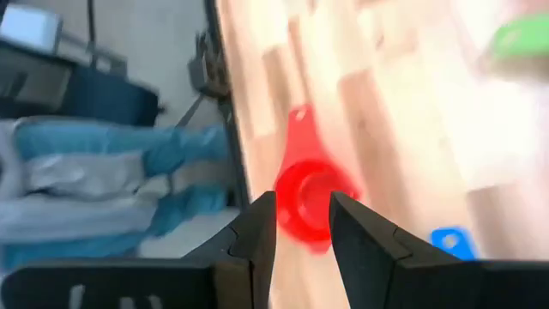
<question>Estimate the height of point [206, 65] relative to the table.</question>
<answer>4.9 centimetres</answer>
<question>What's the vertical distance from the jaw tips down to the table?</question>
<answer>21.1 centimetres</answer>
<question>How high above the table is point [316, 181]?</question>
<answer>3.2 centimetres</answer>
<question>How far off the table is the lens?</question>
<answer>31.5 centimetres</answer>
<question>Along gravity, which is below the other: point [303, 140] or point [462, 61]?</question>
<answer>Point [462, 61]</answer>
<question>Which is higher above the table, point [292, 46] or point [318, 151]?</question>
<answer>Point [318, 151]</answer>
